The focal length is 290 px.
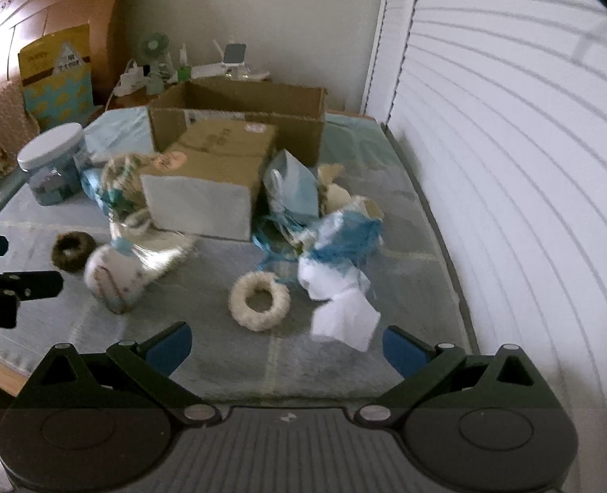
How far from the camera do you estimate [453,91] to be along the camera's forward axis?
0.925 feet

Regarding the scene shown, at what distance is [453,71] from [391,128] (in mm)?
238

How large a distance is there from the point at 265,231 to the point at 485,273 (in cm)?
19.4

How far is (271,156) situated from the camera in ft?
0.97

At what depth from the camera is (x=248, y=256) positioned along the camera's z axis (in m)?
0.24

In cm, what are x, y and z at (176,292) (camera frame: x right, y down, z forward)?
(-9.5, 3.4, 20.9)

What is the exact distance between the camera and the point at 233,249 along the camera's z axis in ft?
0.81

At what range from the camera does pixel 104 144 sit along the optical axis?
14.84 inches

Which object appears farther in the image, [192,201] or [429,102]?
[429,102]

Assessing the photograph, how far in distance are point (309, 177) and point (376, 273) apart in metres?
0.11

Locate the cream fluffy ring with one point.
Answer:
[260,300]

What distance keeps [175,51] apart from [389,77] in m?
0.75

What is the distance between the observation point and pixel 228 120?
0.30 metres

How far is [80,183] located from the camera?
0.29m

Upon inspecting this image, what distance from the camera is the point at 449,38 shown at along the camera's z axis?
0.27 m

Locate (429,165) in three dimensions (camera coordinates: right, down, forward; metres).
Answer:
(0.163, -0.106, 0.353)

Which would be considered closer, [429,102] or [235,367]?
[235,367]

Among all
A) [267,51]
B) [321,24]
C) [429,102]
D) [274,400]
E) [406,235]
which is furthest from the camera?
[267,51]
